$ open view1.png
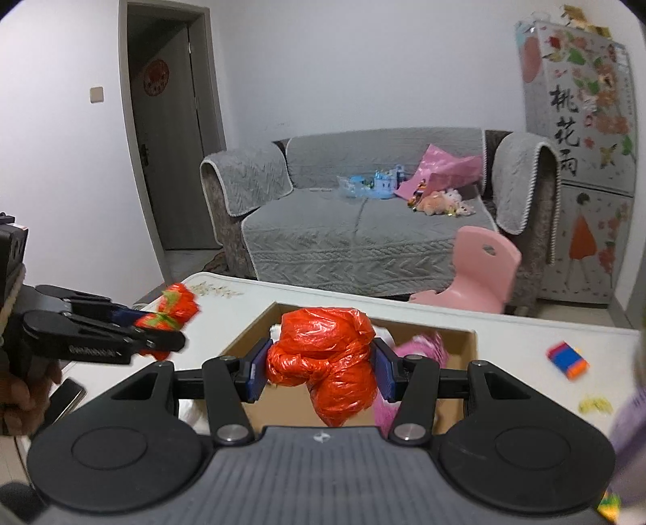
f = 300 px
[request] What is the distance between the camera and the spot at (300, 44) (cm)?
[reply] 145.4 cm.
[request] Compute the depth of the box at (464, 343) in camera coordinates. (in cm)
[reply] 37.1 cm.
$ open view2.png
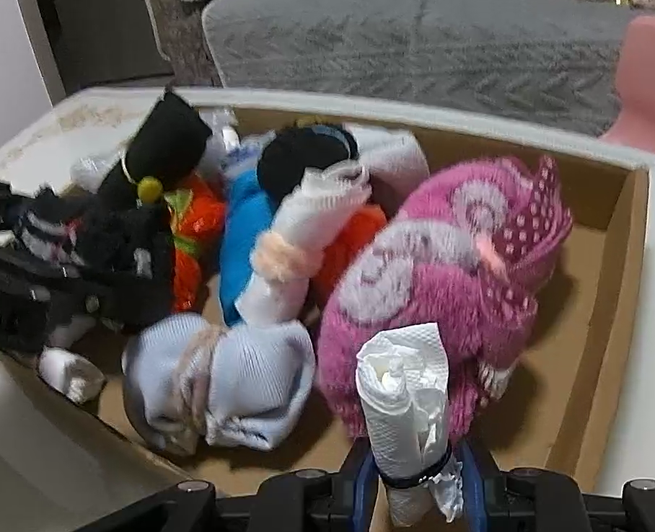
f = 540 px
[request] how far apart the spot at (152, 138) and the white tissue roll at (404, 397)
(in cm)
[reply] 20.9 cm.
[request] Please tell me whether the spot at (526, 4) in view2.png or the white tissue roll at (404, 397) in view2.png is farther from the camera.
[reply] The spot at (526, 4) in view2.png.
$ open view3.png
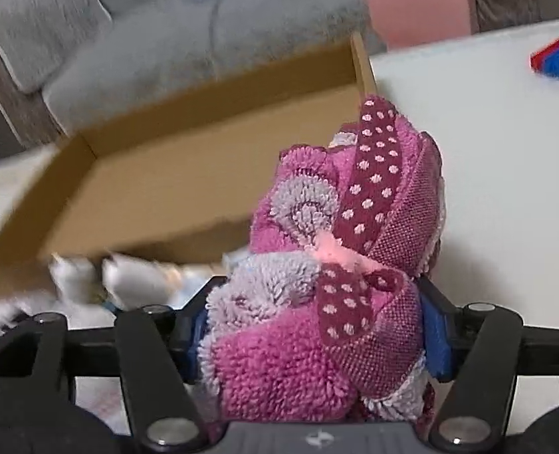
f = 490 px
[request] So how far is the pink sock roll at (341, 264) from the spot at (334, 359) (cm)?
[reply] 2.6 cm.
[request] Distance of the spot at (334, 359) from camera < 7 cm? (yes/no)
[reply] No.
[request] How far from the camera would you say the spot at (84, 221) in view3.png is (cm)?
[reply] 42.5 cm.
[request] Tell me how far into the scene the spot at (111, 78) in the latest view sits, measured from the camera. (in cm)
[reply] 122.8 cm.
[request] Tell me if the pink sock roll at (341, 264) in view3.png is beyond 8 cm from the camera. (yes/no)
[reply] Yes.
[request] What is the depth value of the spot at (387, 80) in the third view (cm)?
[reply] 42.6 cm.
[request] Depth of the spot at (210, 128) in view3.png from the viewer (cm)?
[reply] 47.3 cm.
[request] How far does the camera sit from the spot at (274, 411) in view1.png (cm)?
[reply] 33.7 cm.
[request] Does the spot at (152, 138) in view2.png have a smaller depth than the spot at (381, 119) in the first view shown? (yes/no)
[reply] Yes.
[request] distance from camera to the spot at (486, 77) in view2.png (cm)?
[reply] 94.9 cm.
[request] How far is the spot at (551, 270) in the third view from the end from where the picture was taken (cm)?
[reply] 103.5 cm.
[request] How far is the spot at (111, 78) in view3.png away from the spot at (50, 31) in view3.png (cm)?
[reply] 37.4 cm.
